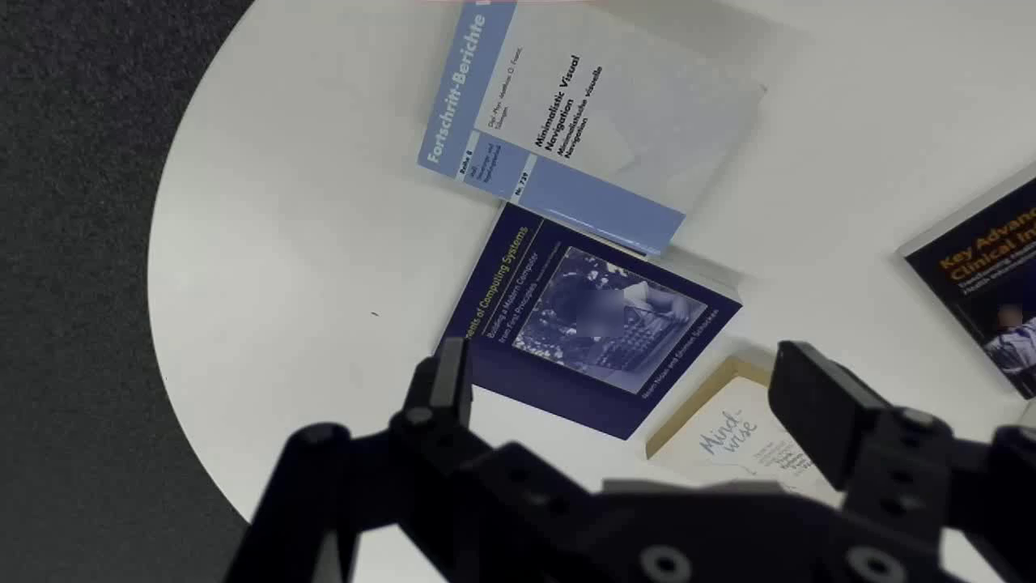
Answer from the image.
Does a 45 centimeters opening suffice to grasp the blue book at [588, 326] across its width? Yep
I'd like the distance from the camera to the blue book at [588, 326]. 20.5 inches
